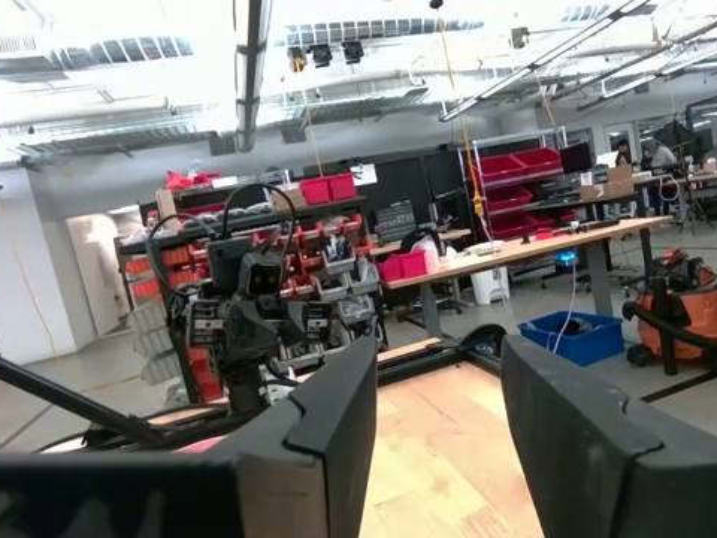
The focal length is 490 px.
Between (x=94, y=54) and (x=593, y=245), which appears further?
(x=94, y=54)

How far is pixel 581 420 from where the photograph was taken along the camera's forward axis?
67 mm

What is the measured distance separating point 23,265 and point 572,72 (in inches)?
229.33

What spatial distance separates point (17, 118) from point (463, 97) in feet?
13.057

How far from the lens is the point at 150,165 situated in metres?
5.057

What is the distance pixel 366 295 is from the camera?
89.64 inches

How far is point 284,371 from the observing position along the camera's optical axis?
2.780 ft

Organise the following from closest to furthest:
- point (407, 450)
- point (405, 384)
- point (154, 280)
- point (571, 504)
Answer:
point (571, 504), point (407, 450), point (405, 384), point (154, 280)

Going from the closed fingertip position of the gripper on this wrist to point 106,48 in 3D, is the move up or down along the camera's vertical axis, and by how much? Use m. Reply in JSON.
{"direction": "up", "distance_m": 1.542}

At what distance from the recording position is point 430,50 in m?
4.567

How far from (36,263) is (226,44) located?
115.27 inches

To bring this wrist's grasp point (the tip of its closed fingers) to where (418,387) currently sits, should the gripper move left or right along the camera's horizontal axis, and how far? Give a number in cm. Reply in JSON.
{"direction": "right", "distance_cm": 7.8}

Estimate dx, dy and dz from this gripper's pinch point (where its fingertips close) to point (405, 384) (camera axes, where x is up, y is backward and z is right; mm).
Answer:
(-169, -672, 60)

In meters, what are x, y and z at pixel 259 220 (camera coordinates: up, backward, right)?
(0.213, -2.155, -0.432)

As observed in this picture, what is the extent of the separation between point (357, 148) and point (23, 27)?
2.823 metres

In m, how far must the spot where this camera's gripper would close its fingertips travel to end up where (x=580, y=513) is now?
0.046

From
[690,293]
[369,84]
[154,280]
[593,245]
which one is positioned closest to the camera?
[690,293]

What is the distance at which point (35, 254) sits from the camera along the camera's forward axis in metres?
4.811

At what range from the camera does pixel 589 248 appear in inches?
118.45

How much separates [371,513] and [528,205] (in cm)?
335.0

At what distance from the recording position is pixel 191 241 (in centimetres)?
238.1

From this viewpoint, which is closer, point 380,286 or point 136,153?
point 380,286

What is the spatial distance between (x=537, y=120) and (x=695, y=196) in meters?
1.891

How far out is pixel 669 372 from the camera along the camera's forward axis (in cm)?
221.5

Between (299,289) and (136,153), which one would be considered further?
(136,153)

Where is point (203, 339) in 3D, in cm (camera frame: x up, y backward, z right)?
(-8.4, -58.2, -18.1)

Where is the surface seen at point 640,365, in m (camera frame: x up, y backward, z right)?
(-0.501, -2.401, 1.465)
